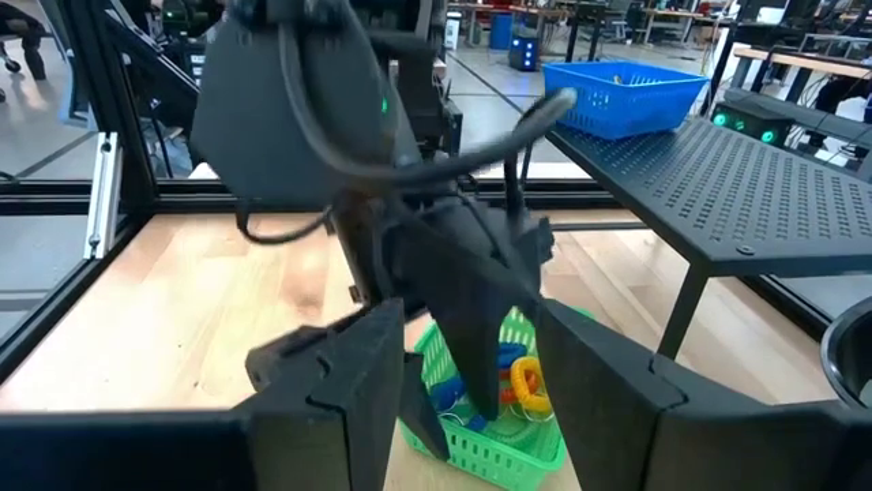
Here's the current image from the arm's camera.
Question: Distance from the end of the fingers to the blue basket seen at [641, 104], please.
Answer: approximately 16.1 inches

